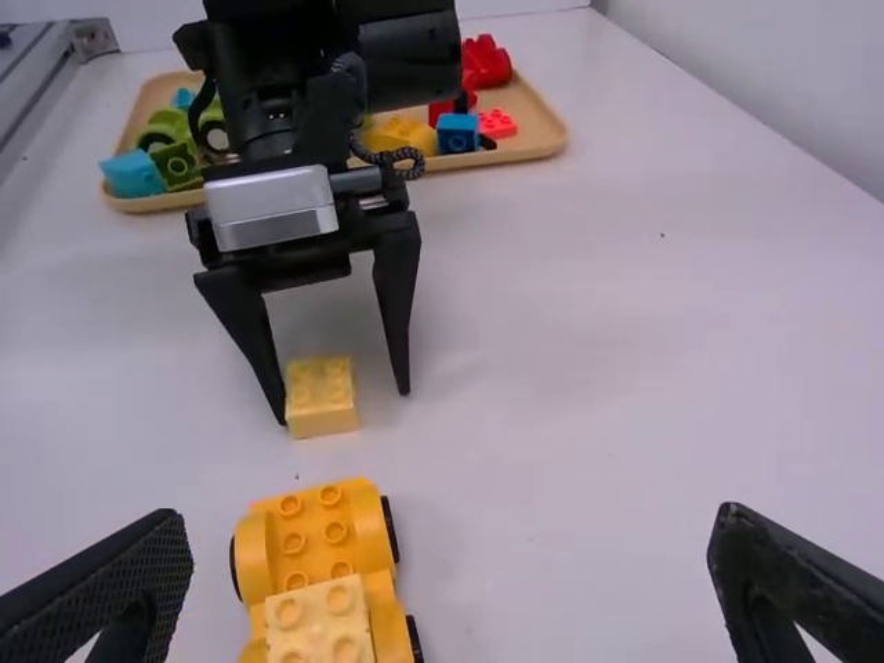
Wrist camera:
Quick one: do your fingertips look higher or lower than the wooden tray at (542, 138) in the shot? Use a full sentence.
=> In the shot, the fingertips appear lower than the wooden tray at (542, 138).
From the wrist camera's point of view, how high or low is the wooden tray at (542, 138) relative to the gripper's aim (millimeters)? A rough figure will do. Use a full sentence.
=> Viewed through the wrist-mounted camera, the wooden tray at (542, 138) is displaced vertically from the gripper's boresight by 23 millimetres up.
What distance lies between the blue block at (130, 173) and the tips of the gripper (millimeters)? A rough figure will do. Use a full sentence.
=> The blue block at (130, 173) sits 397 millimetres from the gripper's fingertips.
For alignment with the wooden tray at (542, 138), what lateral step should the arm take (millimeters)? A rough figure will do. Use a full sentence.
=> Centering the tool tip on the wooden tray at (542, 138) calls for a sideways translation of 82 millimetres to the right.
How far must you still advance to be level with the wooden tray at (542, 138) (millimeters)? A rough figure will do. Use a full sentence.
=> Projected onto the approach axis, the distance from the fingertips to the wooden tray at (542, 138) comes to 427 millimetres.
